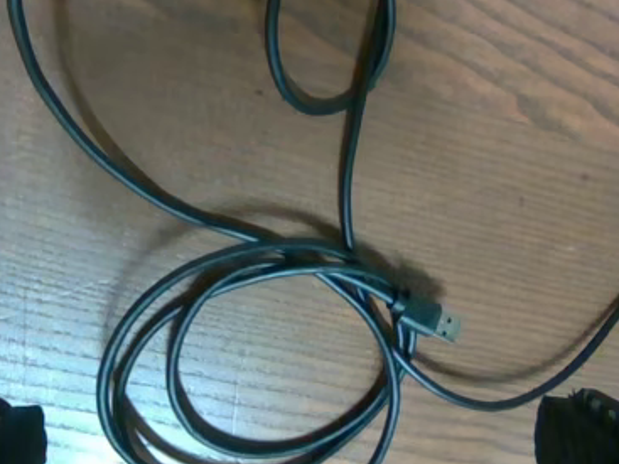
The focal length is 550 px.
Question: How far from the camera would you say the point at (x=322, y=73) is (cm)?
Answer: About 22.7 cm

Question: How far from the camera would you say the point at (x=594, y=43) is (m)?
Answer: About 0.268 m

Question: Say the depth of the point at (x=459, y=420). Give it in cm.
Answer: About 26.7 cm

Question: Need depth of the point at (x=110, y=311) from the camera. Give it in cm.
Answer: About 21.1 cm

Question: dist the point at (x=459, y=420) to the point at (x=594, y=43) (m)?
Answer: About 0.194 m

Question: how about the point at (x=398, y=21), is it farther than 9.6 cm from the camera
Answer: Yes

